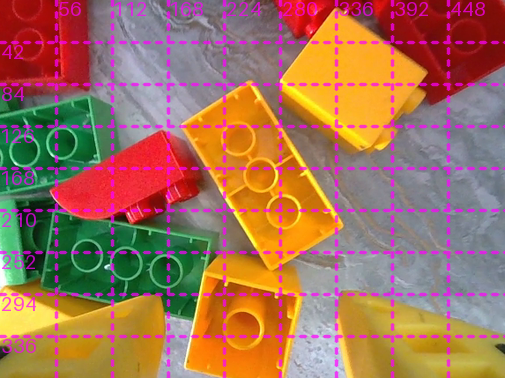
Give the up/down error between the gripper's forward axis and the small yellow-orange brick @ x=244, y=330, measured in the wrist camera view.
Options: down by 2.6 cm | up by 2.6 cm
down by 2.6 cm
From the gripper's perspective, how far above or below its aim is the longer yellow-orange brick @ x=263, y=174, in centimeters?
Up by 1.8 cm.
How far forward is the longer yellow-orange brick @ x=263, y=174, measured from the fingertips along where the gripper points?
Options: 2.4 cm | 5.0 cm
5.0 cm
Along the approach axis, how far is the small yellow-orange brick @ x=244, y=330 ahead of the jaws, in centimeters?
1.6 cm.
